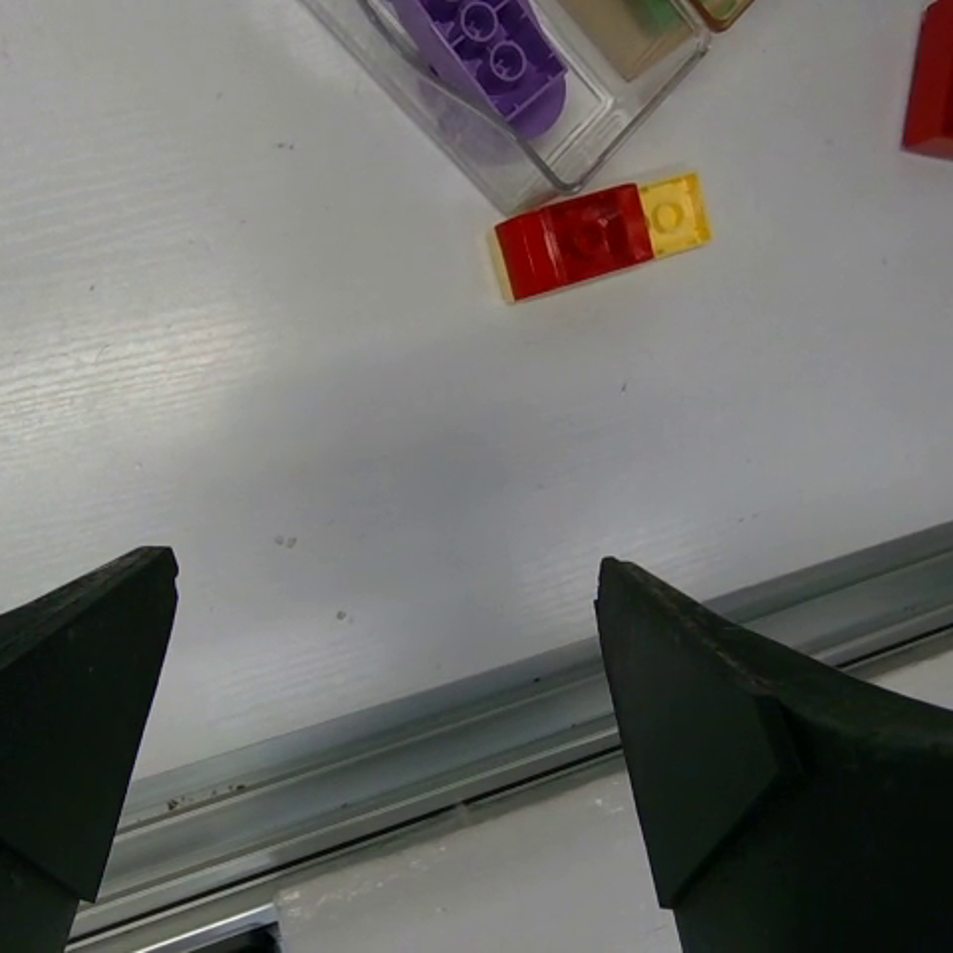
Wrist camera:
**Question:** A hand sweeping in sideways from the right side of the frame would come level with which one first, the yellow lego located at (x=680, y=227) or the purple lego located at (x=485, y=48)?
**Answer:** the yellow lego

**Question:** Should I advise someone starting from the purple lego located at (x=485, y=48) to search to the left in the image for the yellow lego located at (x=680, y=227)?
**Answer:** no

